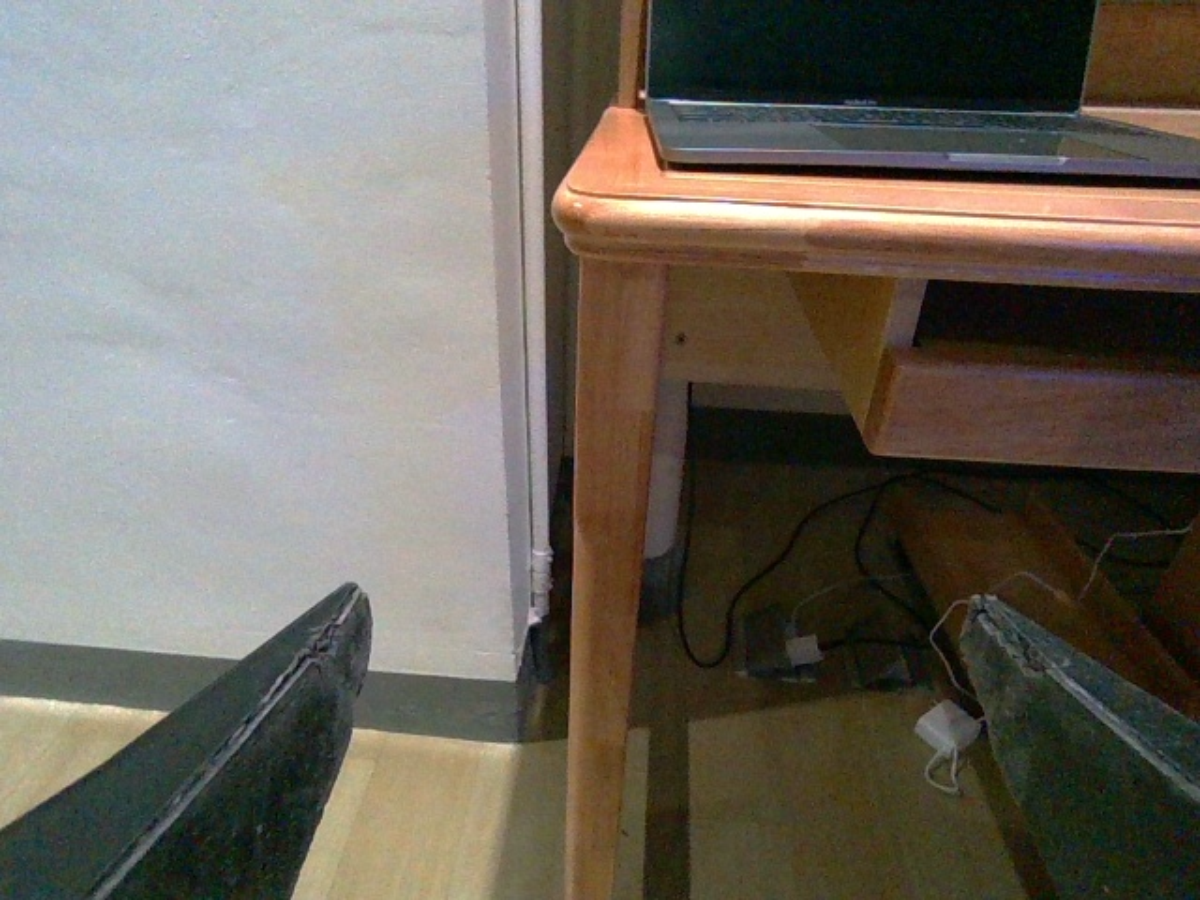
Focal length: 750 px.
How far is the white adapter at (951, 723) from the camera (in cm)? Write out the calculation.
Physical size ≈ 6.0 cm
Opposite edges: (933, 746), (963, 710)
Size in the image = sqrt((963 - 933)^2 + (746 - 710)^2) = 47 px
Depth = focal length * physical size / size in the image = 750 * 6.0 / 47 = 95.7 cm
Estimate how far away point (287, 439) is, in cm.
72.2
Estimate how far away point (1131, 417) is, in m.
0.31
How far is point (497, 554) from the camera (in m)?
0.79
